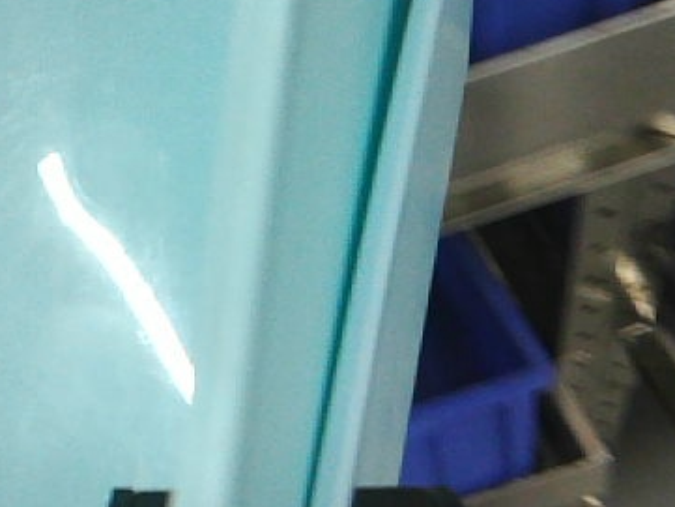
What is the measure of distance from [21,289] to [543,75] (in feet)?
1.281

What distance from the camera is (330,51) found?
0.108 metres

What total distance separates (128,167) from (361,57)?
0.101 metres

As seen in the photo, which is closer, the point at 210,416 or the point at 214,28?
the point at 210,416

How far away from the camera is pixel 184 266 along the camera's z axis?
0.201m

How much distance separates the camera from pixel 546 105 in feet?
1.811

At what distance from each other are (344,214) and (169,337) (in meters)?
0.099

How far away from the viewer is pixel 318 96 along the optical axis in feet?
0.348

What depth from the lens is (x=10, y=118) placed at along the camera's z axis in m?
0.207

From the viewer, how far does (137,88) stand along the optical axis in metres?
0.202

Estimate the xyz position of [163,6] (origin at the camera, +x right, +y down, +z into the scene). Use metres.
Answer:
(-0.038, -0.053, 0.201)

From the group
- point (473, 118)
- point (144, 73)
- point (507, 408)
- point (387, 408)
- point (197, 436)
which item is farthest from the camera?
point (507, 408)

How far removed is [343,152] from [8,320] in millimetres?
127

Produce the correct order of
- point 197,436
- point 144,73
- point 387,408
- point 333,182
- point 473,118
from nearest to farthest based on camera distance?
1. point 197,436
2. point 333,182
3. point 387,408
4. point 144,73
5. point 473,118

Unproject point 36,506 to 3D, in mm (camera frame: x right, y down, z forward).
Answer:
(-71, 59, 210)

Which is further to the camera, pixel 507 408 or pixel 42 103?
pixel 507 408

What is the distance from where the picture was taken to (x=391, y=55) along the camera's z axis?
123 mm

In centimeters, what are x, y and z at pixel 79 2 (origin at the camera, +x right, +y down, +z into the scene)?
(-5.7, -5.5, 20.3)

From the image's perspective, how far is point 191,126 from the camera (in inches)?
7.93

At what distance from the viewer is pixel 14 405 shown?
0.210 meters

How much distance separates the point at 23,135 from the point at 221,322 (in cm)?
13.2
